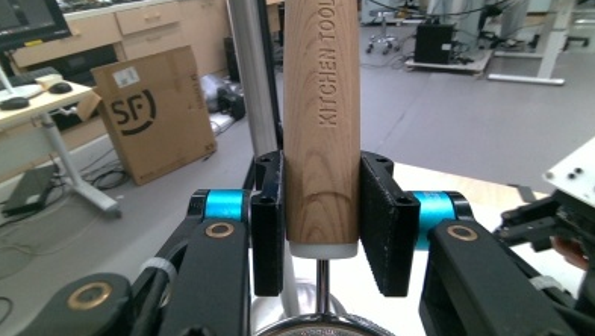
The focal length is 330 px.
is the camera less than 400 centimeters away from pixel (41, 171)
yes
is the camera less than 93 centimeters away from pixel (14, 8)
no
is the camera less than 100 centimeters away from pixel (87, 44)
no
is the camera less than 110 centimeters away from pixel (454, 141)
no
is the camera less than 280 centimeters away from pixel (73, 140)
yes
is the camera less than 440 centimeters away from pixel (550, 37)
yes
